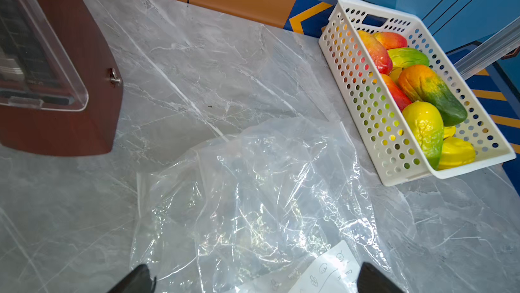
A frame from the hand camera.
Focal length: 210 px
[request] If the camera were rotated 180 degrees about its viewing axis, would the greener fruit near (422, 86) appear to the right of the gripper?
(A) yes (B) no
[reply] B
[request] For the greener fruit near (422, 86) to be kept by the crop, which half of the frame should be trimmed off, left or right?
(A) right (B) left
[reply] B
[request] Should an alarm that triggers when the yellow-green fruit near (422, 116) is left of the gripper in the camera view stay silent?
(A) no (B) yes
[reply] B
